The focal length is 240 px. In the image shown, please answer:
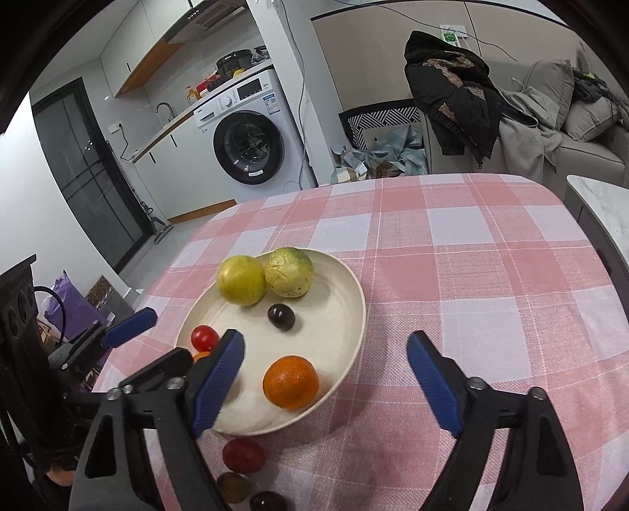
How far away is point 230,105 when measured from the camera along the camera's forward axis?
1019 mm

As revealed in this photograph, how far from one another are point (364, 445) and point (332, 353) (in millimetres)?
78

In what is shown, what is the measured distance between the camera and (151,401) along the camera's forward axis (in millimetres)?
61

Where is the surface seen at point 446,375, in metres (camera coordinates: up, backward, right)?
(-0.038, -0.075, 0.044)

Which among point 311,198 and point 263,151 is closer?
point 311,198

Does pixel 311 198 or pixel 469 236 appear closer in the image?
pixel 469 236

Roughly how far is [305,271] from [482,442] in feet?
0.63

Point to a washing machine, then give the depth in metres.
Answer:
(252, 146), 1.427 metres

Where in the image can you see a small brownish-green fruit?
[234,486]

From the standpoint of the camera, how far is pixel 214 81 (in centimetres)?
105.9

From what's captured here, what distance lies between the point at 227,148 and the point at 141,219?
138.7 cm

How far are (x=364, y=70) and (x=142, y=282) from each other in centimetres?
221.4

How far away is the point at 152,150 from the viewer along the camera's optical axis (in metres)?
1.47

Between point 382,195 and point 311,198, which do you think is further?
point 311,198

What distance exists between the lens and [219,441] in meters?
0.15

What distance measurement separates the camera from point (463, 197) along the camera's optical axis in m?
0.28

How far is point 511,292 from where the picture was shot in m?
0.17

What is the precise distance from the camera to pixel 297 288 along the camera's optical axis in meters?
0.22

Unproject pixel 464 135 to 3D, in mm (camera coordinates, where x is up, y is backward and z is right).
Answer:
(475, -639, 484)
